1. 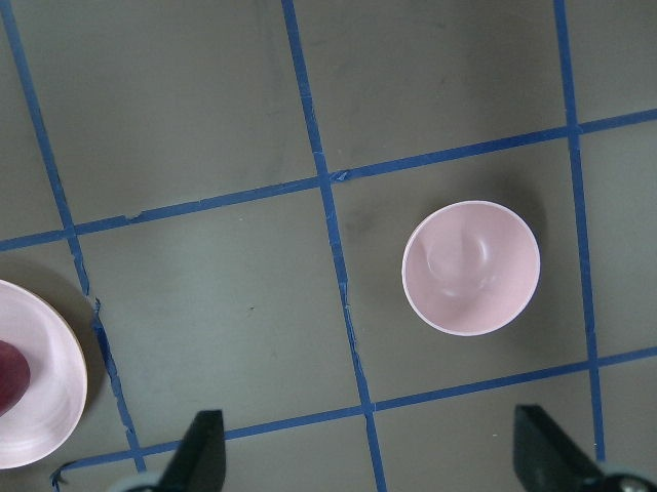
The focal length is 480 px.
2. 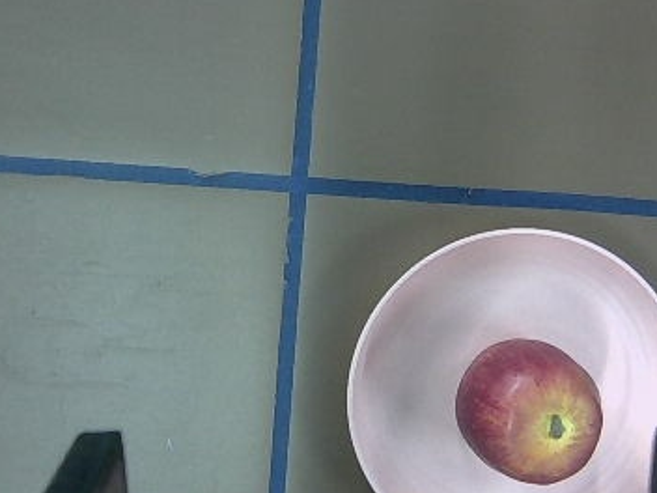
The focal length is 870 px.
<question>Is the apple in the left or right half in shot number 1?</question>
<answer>left</answer>
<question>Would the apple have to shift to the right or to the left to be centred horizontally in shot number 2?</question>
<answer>left</answer>
